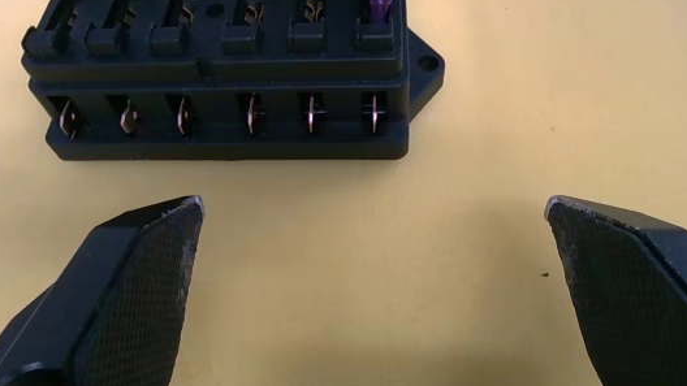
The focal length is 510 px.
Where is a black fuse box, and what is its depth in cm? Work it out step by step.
Location: (256, 57)
Edges: (22, 59), (440, 56)
Apparent span = √((440 - 22)² + (59 - 56)²) = 418 px
Physical span ≈ 10.3 cm
Distance from the camera = focal length × physical span / apparent span = 510 × 10.3 / 418 = 12.6 cm
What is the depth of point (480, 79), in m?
0.14
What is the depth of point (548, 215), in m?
0.10
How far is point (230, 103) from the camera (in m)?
0.12
